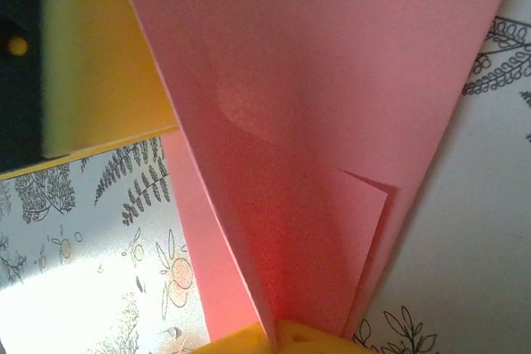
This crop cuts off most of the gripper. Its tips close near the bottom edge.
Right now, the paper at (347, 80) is 6.9 cm from the gripper tips.
